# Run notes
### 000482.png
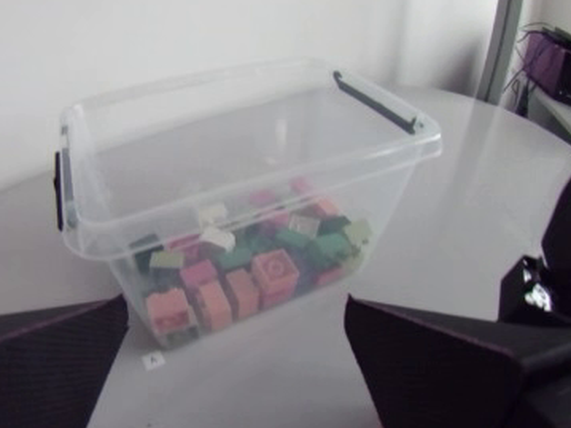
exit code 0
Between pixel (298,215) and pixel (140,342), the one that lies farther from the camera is pixel (140,342).
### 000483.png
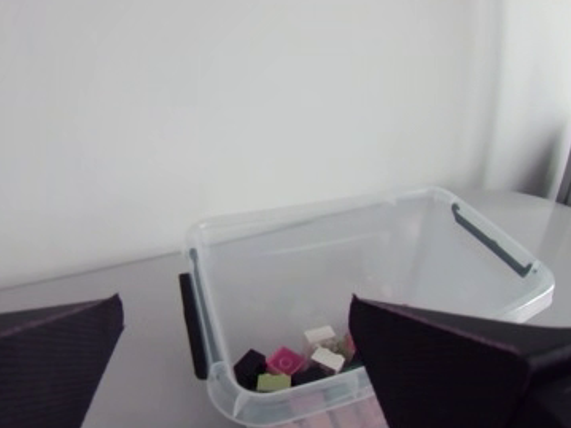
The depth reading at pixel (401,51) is 60 centimetres.
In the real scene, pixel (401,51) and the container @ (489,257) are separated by 44 centimetres, point to point.
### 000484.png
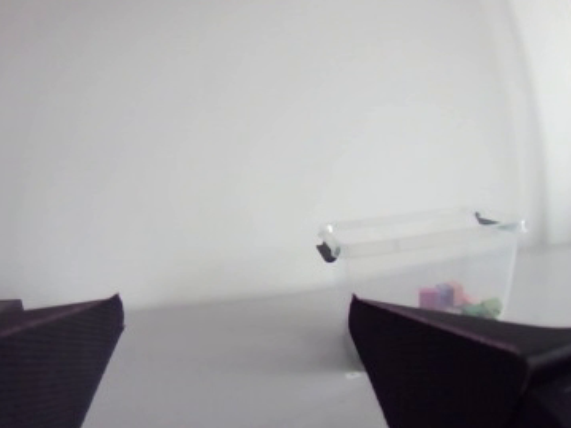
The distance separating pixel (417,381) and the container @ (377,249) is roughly 34 centimetres.
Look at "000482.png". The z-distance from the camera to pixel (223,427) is 25 centimetres.
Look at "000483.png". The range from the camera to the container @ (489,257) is 32 centimetres.
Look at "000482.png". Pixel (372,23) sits 76 centimetres from the camera.
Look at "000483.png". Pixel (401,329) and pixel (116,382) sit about 37 centimetres from each other.
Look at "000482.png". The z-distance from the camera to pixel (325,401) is 27 centimetres.
